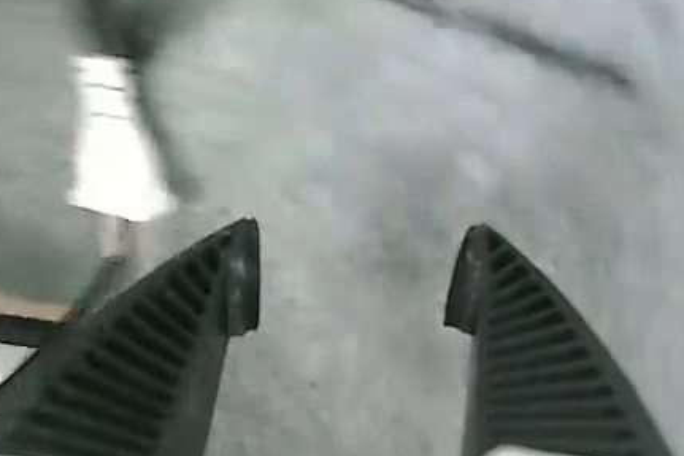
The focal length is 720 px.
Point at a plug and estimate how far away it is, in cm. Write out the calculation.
Location: (118, 156)
Opposite edges: (120, 217), (127, 60)
Span in pixels = √((127 - 120)² + (217 - 60)²) = 157 px
True span ≈ 4.5 cm
Depth = focal length × true span / span in pixels = 720 × 4.5 / 157 = 20.6 cm
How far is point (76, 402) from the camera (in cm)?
8.7
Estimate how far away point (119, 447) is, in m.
0.083
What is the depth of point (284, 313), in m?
0.215
